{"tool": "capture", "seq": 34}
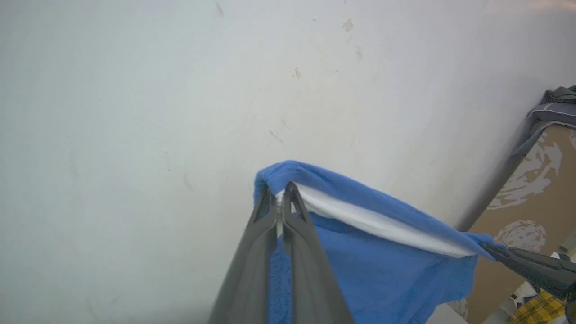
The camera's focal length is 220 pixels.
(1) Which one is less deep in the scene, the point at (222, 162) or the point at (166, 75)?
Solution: the point at (166, 75)
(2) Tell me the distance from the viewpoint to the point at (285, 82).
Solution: 31.8 cm
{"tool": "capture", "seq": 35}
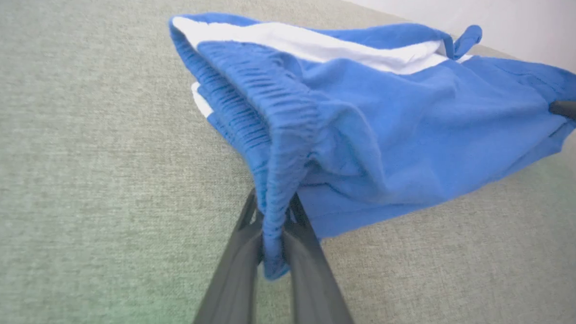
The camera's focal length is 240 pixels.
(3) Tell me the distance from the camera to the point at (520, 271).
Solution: 15.5 cm
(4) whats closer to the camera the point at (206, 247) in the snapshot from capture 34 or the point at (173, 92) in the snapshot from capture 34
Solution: the point at (173, 92) in the snapshot from capture 34
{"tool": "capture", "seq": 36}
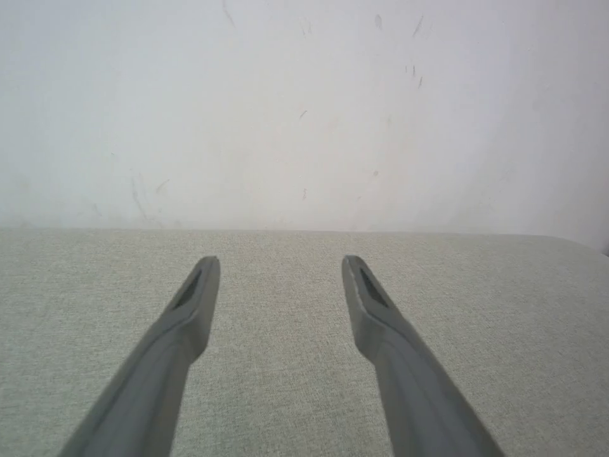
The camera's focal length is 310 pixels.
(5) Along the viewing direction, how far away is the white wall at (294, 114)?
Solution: 45.6 cm
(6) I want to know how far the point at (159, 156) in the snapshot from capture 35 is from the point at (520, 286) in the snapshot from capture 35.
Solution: 23.1 cm
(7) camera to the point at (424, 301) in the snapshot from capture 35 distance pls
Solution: 12.5 cm
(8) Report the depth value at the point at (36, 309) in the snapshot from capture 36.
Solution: 21.1 cm
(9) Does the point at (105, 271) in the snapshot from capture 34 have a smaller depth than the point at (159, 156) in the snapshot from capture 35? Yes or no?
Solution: no
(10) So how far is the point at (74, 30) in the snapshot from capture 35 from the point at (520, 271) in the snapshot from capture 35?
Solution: 32.7 cm
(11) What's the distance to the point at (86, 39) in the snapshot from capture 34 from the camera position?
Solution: 20.6 cm
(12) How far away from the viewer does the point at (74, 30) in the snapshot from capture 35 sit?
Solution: 13.9 cm
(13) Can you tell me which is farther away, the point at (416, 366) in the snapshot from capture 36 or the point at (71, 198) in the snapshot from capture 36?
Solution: the point at (71, 198) in the snapshot from capture 36
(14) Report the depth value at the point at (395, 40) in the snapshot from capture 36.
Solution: 44.0 cm
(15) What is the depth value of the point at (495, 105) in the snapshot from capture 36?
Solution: 55.0 cm
